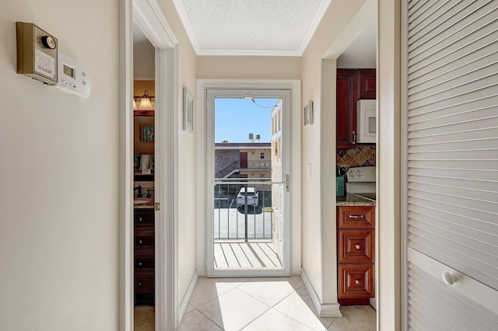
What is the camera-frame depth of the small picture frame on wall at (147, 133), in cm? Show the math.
Opposite edges: (147, 125), (147, 142)
Real size parallel to the image plane ≈ 18.0 cm
Size in the image = 142 - 125 = 17 px
Focal length ≈ 270 px
Depth = focal length * real size / size in the image = 270 * 18.0 / 17 = 285.9 cm
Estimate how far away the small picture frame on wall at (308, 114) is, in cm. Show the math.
Opposite edges: (308, 101), (308, 125)
Real size parallel to the image plane ≈ 23.0 cm
Size in the image = 125 - 101 = 24 px
Depth = focal length * real size / size in the image = 270 * 23.0 / 24 = 258.8 cm
